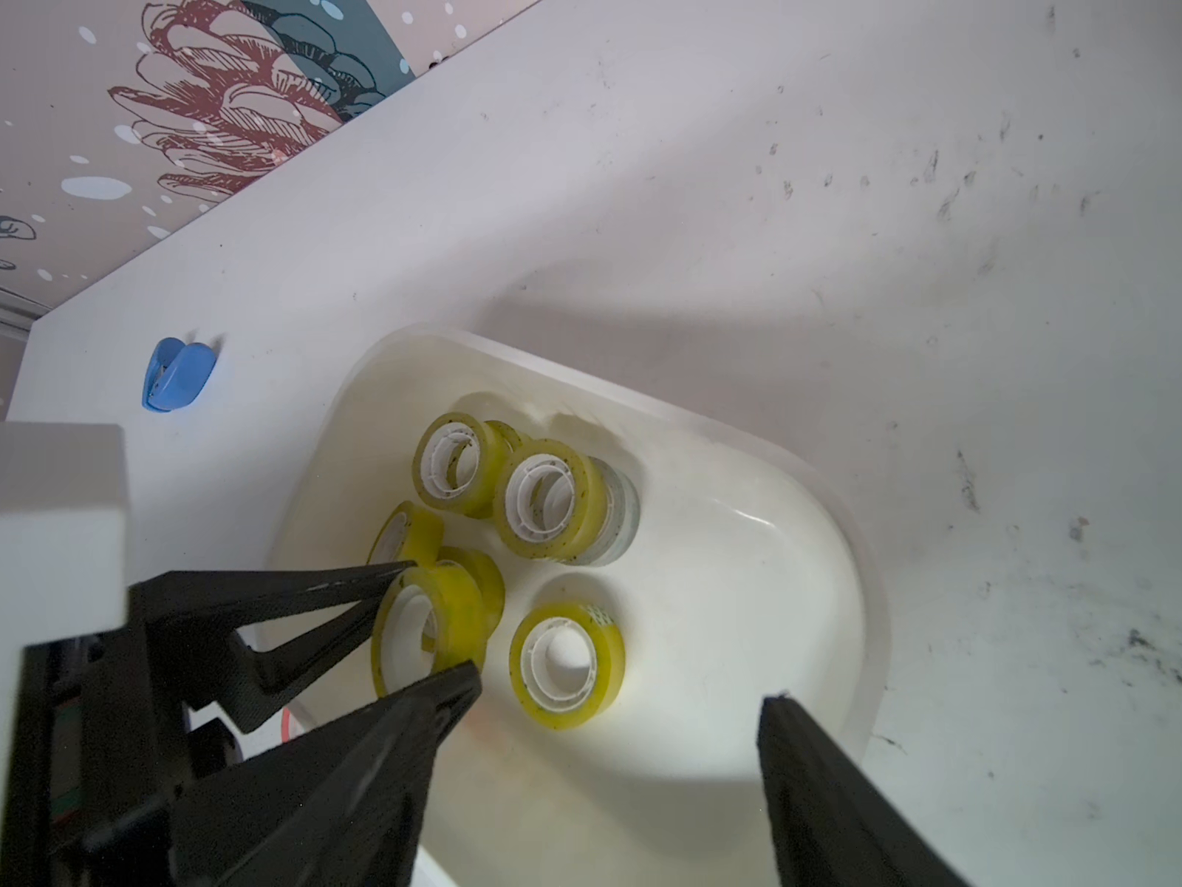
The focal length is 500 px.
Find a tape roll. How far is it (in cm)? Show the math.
Location: (567, 644)
Opposite edges: (511, 672), (625, 658)
Span in the image = sqrt((625 - 511)^2 + (672 - 658)^2) = 115 px
Physical span ≈ 5.2 cm
Depth = focal length * physical span / span in the image = 500 * 5.2 / 115 = 22.6 cm
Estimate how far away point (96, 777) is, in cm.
11.4
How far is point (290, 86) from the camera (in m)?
0.45
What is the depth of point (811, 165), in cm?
24.3
